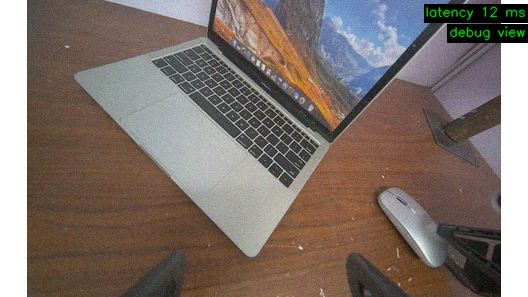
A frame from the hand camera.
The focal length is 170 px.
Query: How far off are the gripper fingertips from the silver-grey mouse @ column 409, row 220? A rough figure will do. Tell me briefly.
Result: About 0.29 metres.
